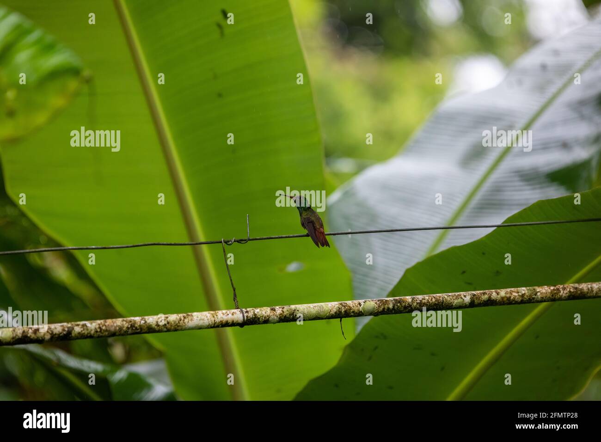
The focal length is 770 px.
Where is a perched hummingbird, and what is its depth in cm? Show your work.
Pixel: (310, 221)
Endpoints: (296, 196), (326, 246)
Span in the image = sqrt((326 - 296)^2 + (246 - 196)^2) = 58 px
Physical span: about 9.0 cm
Depth = focal length * physical span / span in the image = 770 * 9.0 / 58 = 119.5 cm
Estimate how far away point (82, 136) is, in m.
1.44
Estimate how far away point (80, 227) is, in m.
1.46
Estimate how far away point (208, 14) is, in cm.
138.3
